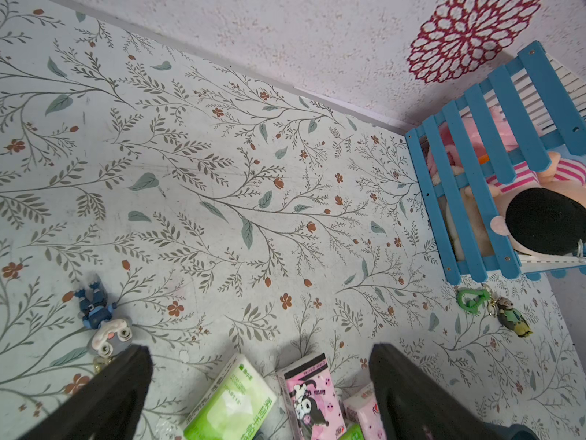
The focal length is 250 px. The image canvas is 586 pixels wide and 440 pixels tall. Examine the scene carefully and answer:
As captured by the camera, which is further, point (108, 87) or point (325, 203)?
point (325, 203)

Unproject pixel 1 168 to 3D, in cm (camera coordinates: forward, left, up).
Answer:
(20.4, 27.8, 4.6)

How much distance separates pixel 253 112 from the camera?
380mm

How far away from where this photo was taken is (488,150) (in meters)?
0.432

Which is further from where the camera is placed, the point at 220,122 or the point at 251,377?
the point at 220,122

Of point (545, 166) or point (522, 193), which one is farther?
point (522, 193)

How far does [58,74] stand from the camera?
255mm

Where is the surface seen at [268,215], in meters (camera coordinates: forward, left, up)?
(0.334, 0.036, 0.006)

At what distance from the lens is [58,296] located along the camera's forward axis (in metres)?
0.199

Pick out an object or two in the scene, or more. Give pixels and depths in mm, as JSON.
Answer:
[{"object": "toy keychain", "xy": [100, 315], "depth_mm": 197}]

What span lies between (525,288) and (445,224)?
27.7 centimetres

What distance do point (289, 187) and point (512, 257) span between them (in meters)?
0.342

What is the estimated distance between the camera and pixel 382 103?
1.811 feet

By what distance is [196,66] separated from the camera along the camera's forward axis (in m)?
0.356

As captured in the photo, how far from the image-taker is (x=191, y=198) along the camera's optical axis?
28.8 centimetres

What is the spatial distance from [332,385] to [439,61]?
0.530m

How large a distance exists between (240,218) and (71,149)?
0.196m

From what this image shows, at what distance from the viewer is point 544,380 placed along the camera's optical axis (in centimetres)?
51.5
